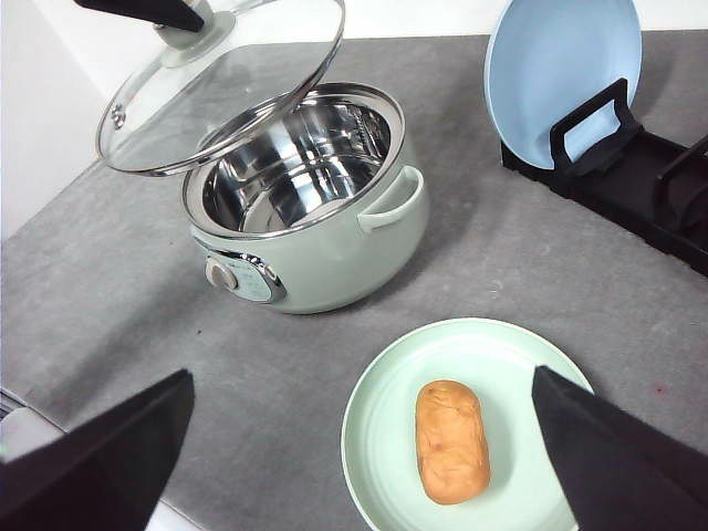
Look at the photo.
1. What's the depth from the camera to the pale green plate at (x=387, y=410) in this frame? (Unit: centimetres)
Around 43 centimetres.
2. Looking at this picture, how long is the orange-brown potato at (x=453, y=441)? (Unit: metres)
Around 0.09 metres.
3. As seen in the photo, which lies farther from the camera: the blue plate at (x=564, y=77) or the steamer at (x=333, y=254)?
The blue plate.
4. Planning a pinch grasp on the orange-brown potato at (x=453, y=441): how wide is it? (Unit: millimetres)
Around 49 millimetres.
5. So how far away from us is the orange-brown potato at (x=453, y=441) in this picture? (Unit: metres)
Around 0.35 metres.
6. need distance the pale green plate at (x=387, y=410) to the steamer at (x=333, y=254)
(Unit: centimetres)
Around 14 centimetres.
